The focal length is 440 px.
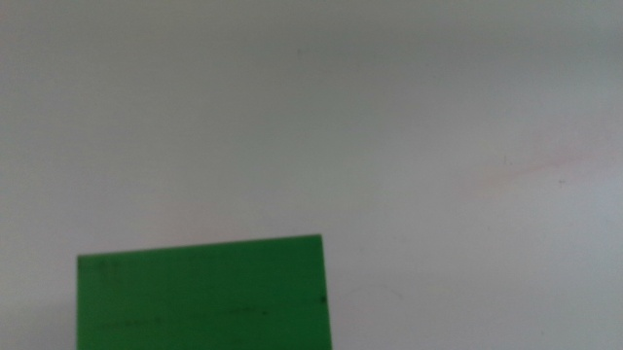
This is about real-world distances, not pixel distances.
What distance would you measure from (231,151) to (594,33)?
159 mm

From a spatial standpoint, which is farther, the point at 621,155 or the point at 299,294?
the point at 621,155

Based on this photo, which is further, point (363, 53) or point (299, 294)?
point (363, 53)

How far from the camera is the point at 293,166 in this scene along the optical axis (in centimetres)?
18.4

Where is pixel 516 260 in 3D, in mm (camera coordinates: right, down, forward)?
(84, 34, 180)

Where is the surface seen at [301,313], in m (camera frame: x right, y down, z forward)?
(-0.002, 0.033, 0.104)

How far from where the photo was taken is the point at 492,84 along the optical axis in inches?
7.25

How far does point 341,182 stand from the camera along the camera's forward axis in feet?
0.60

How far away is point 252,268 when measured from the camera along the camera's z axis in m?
0.10

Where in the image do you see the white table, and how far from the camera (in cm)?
(389, 127), 18.5 cm

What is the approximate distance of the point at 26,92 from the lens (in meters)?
0.19

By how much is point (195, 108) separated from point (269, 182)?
0.04 m

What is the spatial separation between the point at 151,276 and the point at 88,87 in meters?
0.12

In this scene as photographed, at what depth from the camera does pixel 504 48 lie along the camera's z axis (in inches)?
7.27

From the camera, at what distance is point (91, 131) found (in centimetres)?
18.7

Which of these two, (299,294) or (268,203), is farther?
(268,203)

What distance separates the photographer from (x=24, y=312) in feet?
0.60

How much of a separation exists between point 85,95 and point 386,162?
0.429 ft
